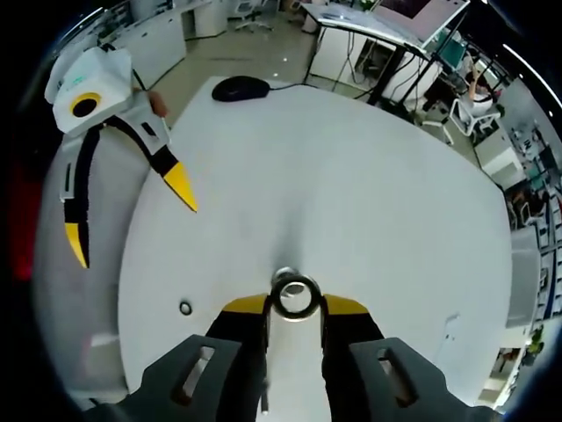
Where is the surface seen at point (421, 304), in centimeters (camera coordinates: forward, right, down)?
(22.0, 21.9, 14.6)

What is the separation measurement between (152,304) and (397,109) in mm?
2101

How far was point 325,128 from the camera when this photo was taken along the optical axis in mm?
293

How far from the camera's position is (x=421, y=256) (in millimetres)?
244

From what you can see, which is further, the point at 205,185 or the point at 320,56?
the point at 320,56

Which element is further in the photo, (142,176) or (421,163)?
(421,163)

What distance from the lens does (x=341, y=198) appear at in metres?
0.255

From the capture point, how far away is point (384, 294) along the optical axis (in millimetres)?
220

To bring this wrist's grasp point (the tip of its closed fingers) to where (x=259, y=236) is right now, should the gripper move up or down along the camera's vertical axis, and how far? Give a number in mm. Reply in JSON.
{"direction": "up", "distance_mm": 36}

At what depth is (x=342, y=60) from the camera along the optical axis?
131.3 cm

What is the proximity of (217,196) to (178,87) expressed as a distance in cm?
201.4

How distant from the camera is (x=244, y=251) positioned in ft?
0.716

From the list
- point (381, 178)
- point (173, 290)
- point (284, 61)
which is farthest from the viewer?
point (284, 61)

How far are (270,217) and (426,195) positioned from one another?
0.292 meters

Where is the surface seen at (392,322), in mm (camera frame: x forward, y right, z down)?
(208, 152, 157)

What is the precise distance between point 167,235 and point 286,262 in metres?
0.163

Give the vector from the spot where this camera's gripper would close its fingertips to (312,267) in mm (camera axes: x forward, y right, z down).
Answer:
(96, 26, 3)

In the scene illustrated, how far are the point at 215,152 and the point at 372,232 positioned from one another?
0.258m

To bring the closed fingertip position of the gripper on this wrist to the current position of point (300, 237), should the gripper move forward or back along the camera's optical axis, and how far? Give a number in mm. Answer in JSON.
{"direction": "forward", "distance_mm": 106}

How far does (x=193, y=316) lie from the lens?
185 mm

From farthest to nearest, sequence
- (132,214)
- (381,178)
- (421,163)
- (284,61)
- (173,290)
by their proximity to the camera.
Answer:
(284,61) > (421,163) > (381,178) > (132,214) > (173,290)

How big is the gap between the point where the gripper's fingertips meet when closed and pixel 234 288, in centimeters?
10.6

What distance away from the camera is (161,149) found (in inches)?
5.17

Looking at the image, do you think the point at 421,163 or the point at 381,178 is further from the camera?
the point at 421,163

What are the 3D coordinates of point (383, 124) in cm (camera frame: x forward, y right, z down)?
(32.2, 20.1, -19.1)

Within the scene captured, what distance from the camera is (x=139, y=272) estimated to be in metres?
0.188

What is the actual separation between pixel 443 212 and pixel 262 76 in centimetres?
196.0
